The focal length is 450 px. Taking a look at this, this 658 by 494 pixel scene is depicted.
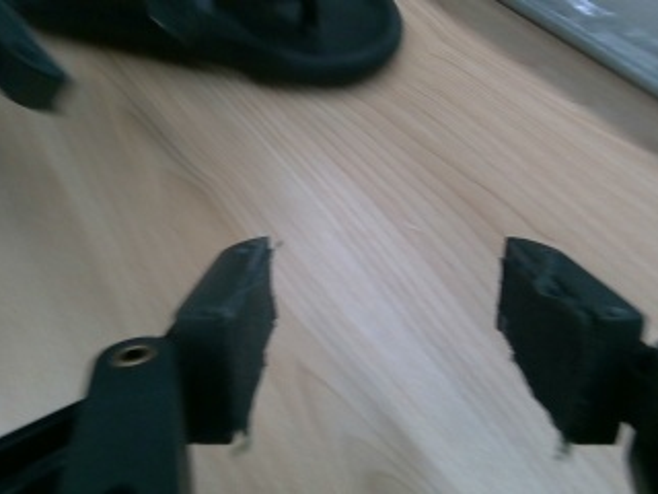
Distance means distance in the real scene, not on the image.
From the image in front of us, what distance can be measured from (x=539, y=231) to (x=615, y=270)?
37 millimetres

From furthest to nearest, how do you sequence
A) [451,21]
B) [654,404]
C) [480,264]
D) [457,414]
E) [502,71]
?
[451,21] > [502,71] > [480,264] > [457,414] > [654,404]

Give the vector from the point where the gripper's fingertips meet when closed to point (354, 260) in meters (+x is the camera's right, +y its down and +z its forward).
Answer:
(-0.002, 0.000, 0.093)

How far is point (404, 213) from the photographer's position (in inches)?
8.56

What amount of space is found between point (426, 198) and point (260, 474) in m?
0.142

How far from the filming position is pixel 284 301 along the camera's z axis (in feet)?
0.642

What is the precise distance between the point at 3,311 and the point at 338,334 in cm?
14.6

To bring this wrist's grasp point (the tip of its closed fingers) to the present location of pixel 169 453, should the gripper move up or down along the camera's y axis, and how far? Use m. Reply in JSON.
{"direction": "down", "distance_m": 0.017}

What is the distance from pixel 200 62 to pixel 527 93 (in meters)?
0.200

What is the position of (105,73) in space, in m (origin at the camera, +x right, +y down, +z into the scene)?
(-0.137, -0.107, 0.280)

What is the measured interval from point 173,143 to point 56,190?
63mm

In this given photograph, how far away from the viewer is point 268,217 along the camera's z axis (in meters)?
0.219

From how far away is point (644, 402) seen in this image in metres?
0.064

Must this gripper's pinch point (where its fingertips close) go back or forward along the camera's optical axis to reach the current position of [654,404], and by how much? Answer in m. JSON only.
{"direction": "back", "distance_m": 0.050}

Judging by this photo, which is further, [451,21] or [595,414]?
[451,21]

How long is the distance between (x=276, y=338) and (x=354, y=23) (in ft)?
0.647

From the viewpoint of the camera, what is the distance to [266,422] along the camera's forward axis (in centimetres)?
17.0

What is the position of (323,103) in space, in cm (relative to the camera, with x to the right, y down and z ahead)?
(-0.3, -8.3, 25.9)

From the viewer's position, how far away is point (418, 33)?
290mm

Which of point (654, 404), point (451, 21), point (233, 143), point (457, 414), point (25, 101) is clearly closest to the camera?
point (654, 404)

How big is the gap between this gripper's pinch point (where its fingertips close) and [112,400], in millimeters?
70

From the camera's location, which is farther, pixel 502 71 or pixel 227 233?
pixel 502 71

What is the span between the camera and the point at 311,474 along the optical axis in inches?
6.32

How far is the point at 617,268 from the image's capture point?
0.197m

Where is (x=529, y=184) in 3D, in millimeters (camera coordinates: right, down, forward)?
(103, -32, 223)

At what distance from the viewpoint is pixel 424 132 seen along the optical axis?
9.62 inches
